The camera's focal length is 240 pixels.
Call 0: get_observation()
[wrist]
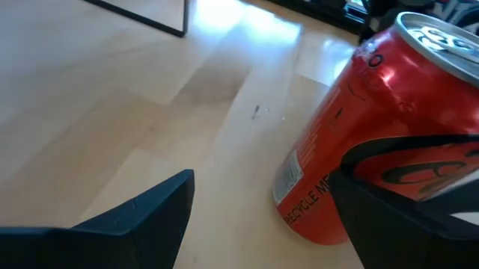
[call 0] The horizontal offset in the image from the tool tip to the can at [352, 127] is 3.3 cm to the right.
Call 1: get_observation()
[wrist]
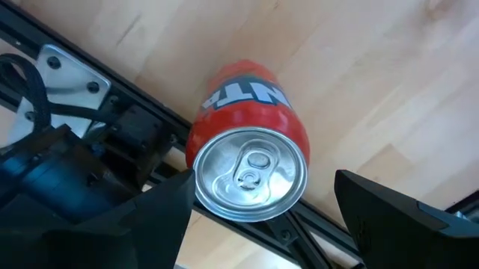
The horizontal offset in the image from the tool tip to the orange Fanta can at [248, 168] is 0.7 cm to the left.
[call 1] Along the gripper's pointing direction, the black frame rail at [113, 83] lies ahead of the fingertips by 9.9 cm.
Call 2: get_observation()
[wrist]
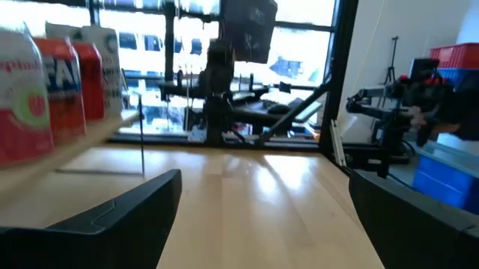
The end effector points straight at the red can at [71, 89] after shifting 21.0 cm to the left and 1.2 cm up.
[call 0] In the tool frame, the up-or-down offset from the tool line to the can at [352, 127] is 2.6 cm up.
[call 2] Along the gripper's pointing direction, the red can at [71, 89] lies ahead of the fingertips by 18.6 cm.
